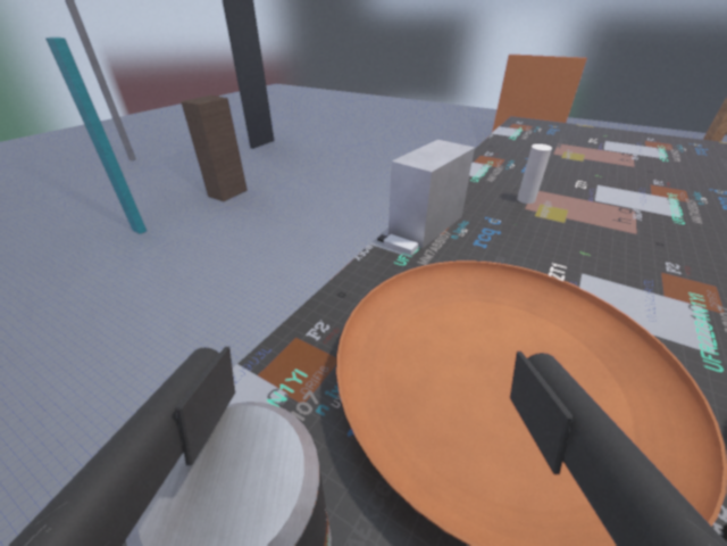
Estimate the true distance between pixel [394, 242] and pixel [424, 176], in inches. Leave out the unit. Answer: 3.4
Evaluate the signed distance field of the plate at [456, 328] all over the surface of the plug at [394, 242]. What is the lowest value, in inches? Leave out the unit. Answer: 2.4
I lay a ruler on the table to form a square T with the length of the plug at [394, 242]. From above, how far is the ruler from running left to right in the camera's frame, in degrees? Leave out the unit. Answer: 56
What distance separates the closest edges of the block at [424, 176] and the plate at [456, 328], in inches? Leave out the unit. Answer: 2.8
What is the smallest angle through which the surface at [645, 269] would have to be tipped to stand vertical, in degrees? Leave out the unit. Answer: 90
